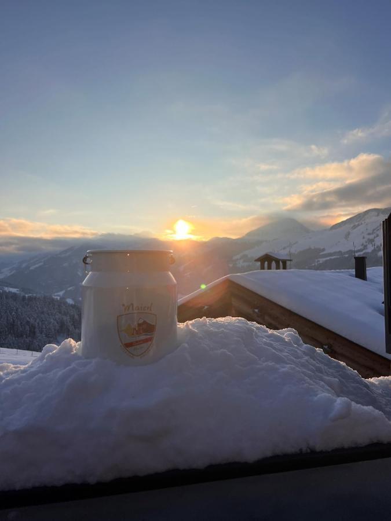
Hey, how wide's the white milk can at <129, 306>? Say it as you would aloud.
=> Twenty-two centimetres
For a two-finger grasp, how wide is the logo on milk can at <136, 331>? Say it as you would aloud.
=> Ten centimetres
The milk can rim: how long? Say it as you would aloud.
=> Twenty-one centimetres
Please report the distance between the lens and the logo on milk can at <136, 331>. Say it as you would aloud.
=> Ninety-three centimetres
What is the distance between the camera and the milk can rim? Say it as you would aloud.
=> Ninety-eight centimetres
